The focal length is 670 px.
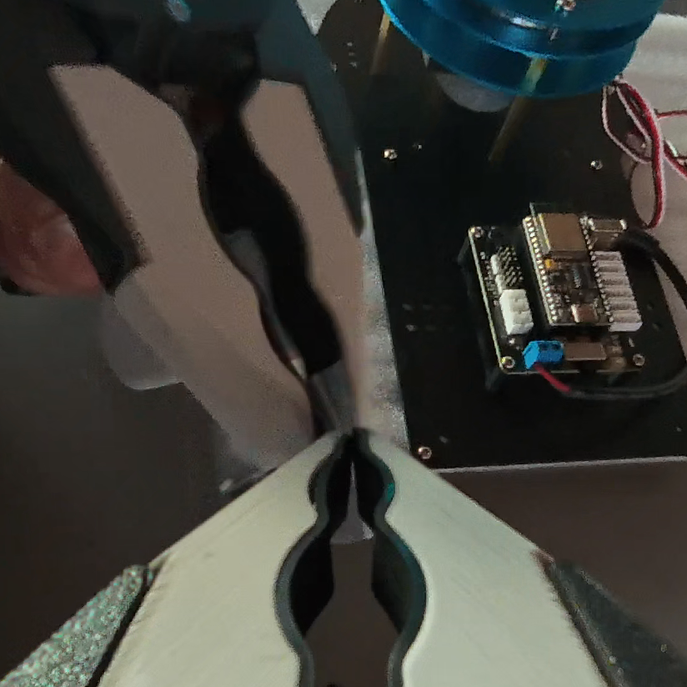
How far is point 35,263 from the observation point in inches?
7.96

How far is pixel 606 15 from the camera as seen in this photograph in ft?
0.95

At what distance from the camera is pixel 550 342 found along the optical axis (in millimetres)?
262

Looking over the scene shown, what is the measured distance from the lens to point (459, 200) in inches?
12.81
